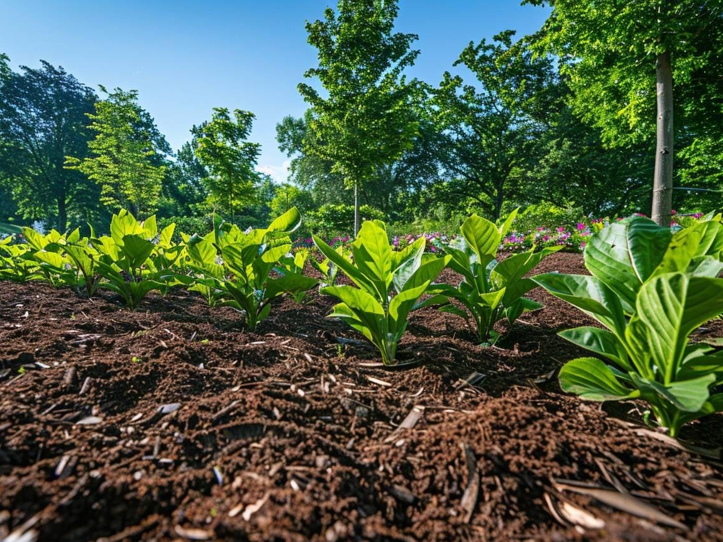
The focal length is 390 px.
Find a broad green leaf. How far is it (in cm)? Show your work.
Position in the image: (586, 297)
Opposite edges: (541, 273), (625, 319)
Apparent size = sqrt((625 - 541)**2 + (319 - 273)**2) = 96 px
Real size ~ 14.6 cm
Distance from the camera = focal length * real size / apparent size = 390 * 14.6 / 96 = 59.3 cm
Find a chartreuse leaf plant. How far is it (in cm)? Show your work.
Position in the image: (381, 285)
Opposite edges: (378, 221), (386, 363)
Apparent size = sqrt((386 - 378)**2 + (363 - 221)**2) = 142 px
Real size ~ 27.9 cm
Distance from the camera = focal length * real size / apparent size = 390 * 27.9 / 142 = 76.6 cm
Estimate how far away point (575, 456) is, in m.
0.479
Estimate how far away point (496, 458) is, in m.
0.476
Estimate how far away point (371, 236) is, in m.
0.788
